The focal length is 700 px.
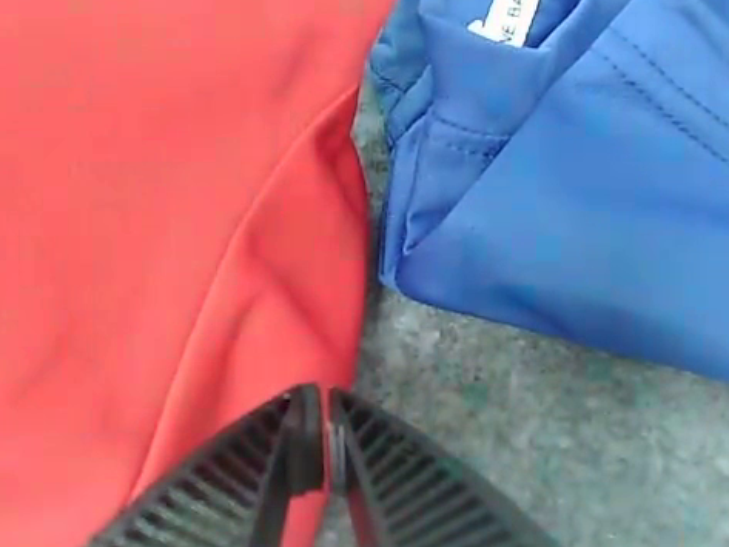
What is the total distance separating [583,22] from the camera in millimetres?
177

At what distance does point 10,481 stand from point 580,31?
17.3 cm

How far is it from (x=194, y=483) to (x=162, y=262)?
0.079 m

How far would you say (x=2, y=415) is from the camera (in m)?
0.157

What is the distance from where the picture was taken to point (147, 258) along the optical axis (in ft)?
0.549

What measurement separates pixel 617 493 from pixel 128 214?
0.136 meters

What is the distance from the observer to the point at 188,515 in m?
0.093

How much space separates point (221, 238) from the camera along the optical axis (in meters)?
0.167

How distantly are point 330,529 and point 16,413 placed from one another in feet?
0.253

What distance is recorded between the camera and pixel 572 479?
172 millimetres

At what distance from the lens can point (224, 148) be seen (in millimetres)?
172

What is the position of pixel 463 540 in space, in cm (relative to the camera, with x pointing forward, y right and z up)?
(8.8, 1.2, -3.4)

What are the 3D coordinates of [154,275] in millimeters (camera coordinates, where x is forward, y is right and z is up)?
(167, -50, 0)

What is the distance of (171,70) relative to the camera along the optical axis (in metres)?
0.169

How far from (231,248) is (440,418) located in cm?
6.6

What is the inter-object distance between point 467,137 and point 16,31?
0.113 m

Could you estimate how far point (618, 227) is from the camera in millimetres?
171

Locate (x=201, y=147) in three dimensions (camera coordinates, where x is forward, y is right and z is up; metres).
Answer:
(0.171, -0.040, 0.031)
